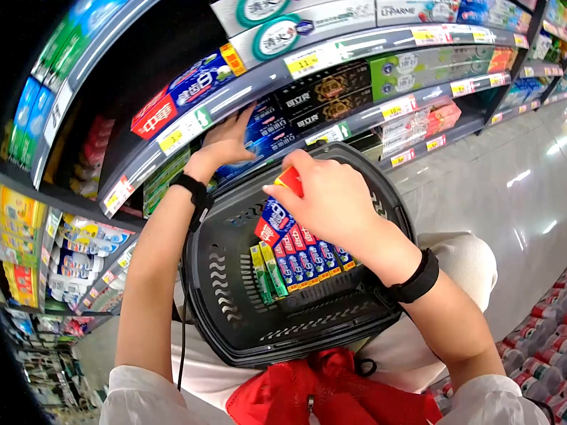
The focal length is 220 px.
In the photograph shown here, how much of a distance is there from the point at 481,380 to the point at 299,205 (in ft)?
0.898

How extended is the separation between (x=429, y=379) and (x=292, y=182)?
37.5 centimetres

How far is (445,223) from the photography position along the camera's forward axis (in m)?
0.611

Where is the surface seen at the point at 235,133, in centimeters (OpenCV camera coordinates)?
(-8.9, -14.2, 36.9)

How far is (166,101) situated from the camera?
25.2cm

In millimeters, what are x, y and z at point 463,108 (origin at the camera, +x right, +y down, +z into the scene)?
(671, -434, 560)

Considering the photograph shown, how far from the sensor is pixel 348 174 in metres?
0.206

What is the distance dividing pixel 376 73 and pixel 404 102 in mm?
119

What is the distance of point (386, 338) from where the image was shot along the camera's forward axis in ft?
0.913

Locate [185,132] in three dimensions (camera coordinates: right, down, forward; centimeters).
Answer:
(-15.5, -12.4, 29.9)

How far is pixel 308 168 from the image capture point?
0.681 feet

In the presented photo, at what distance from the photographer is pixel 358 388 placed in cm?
24.3

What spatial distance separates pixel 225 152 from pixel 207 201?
0.086 meters

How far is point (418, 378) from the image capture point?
22.0 centimetres

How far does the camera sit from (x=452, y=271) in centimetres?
20.1

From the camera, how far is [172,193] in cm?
27.2
